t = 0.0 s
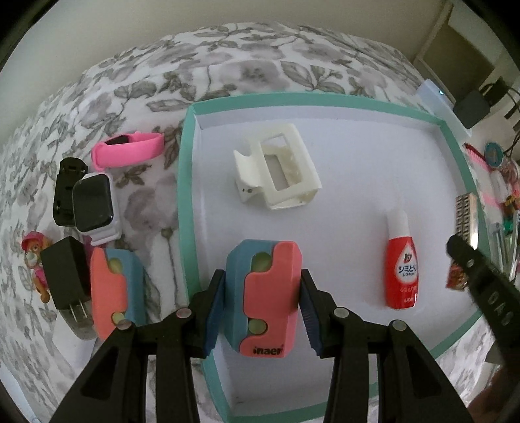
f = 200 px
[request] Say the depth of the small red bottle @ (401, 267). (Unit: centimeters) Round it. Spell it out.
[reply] eleven centimetres
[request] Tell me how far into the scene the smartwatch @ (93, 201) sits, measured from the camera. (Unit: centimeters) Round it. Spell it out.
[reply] ten centimetres
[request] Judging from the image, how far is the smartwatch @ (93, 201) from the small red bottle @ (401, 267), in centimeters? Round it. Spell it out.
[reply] twenty-two centimetres
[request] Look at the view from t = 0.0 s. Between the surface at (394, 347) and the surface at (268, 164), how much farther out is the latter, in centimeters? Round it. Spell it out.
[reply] nine centimetres
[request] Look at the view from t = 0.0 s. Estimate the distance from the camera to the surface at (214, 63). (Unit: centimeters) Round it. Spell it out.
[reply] twenty centimetres
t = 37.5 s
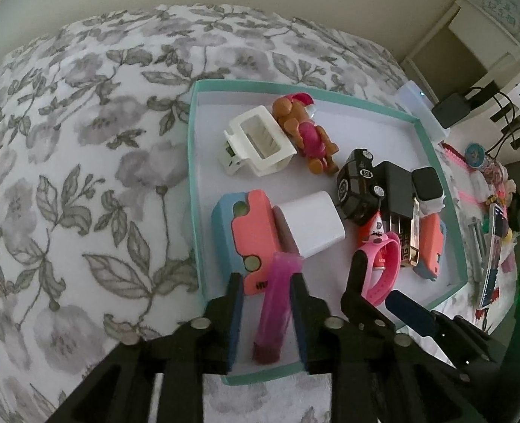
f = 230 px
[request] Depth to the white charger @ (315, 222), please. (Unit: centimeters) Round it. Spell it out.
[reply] sixteen centimetres
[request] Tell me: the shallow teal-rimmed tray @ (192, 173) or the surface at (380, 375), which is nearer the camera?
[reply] the surface at (380, 375)
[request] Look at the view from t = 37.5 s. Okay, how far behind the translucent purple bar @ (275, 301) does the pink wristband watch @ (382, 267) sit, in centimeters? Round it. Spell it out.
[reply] four centimetres
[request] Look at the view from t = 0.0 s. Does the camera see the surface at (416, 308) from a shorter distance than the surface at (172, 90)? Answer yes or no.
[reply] yes
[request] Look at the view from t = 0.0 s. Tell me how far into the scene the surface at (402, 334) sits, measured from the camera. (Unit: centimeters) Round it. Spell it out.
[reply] five centimetres
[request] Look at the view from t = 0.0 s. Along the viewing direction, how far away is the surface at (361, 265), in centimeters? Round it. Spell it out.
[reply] thirteen centimetres
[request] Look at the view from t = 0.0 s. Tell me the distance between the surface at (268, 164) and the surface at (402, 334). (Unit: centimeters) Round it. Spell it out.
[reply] thirteen centimetres
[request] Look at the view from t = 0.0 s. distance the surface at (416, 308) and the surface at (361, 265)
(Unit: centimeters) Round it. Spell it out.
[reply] eight centimetres
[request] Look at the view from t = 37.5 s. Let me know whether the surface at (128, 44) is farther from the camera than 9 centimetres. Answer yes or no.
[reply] yes
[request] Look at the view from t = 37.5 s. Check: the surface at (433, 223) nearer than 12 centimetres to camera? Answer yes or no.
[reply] no
